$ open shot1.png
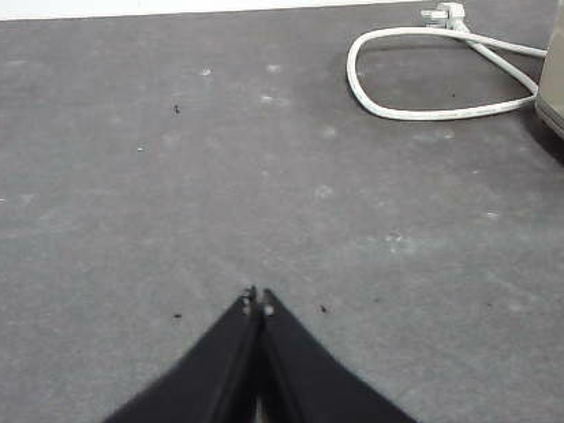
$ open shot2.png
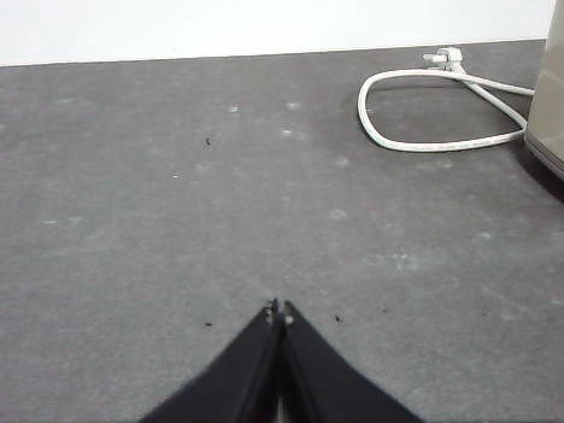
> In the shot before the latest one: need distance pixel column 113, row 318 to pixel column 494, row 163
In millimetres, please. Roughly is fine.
Approx. 276mm
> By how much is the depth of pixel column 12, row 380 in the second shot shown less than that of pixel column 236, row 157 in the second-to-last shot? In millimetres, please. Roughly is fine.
166mm
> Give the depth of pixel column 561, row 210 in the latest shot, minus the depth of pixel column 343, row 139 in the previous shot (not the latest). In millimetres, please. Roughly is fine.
-62mm
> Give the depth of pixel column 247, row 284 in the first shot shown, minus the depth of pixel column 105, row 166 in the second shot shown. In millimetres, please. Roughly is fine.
-147mm
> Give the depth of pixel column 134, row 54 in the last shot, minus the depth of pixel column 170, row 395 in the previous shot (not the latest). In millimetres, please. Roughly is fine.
655mm
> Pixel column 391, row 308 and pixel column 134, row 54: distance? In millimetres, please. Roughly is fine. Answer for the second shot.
Approx. 570mm
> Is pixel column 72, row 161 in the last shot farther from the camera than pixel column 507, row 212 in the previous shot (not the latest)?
Yes
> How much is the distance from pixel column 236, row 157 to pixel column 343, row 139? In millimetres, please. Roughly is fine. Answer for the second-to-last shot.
Approx. 83mm
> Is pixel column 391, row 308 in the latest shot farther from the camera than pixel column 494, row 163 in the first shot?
No
